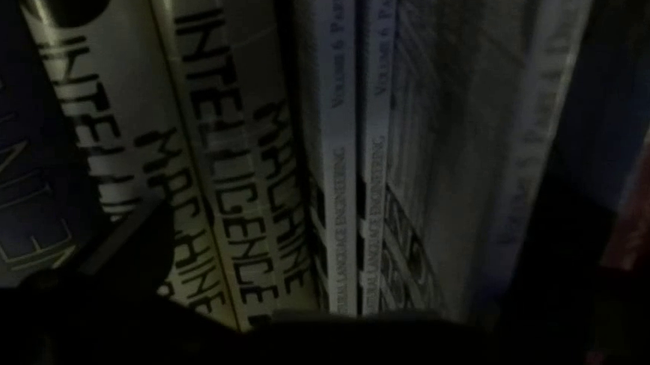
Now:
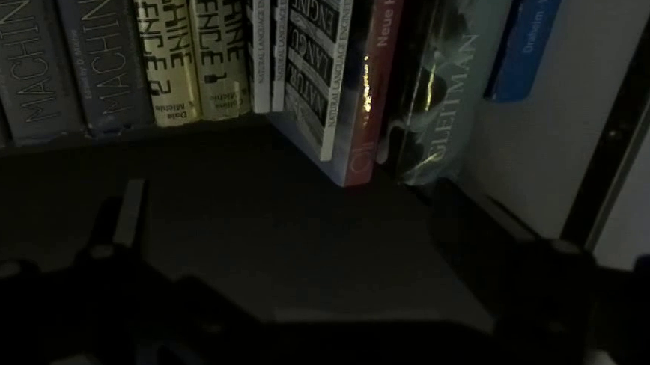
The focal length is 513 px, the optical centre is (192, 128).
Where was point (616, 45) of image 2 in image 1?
out of view
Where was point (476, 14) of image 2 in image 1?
out of view
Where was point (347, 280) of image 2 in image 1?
out of view
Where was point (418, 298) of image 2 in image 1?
out of view
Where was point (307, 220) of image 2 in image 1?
out of view
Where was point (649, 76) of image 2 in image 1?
out of view
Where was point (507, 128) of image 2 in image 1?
out of view
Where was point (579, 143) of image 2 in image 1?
out of view
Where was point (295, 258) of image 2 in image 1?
out of view
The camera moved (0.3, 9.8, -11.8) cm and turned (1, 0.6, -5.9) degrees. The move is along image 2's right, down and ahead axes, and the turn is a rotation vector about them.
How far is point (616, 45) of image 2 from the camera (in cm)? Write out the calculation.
Match in image 1: out of view, so can't triangulate
Estimated depth ≈ 23.7 cm
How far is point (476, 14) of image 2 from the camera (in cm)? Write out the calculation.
Match in image 1: out of view, so can't triangulate
Estimated depth ≈ 22.9 cm
